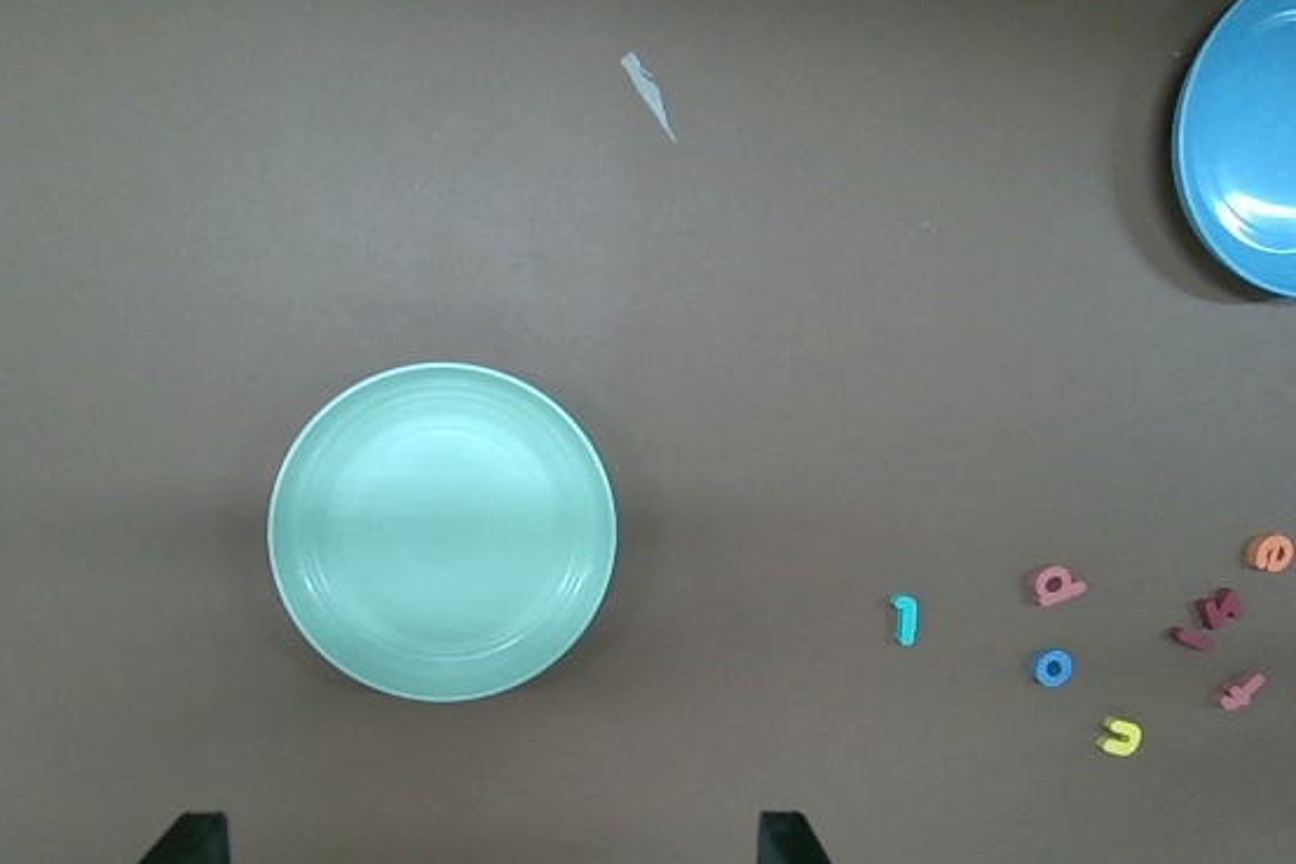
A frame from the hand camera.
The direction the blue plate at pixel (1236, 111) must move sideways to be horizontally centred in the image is left.
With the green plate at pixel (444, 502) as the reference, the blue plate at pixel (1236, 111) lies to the right in the picture.
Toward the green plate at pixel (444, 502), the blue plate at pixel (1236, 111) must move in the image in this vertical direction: down.
